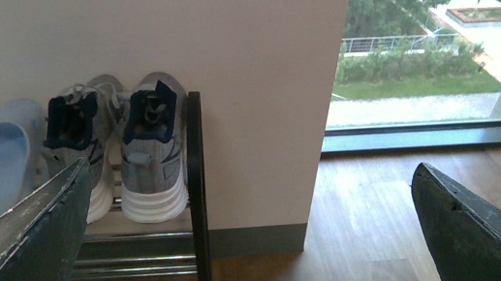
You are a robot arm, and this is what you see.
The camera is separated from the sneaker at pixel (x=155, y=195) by forty-nine centimetres.
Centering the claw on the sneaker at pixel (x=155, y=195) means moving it nine centimetres to the left and twenty-nine centimetres down.
